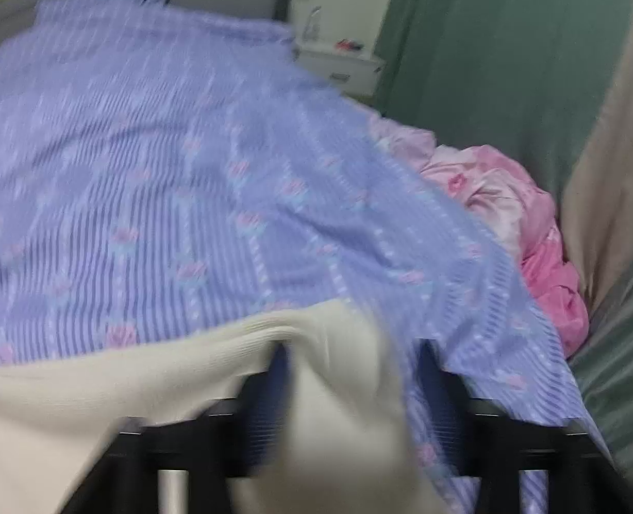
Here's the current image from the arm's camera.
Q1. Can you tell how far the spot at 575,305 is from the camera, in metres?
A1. Close to 0.617 metres.

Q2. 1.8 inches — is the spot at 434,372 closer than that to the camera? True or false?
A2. false

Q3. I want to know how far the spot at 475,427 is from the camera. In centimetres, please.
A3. It's 6.6 centimetres away.

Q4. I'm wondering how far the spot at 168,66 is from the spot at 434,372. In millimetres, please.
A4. Roughly 667 millimetres.

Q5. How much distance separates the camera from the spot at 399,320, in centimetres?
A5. Depth: 20.7 centimetres.

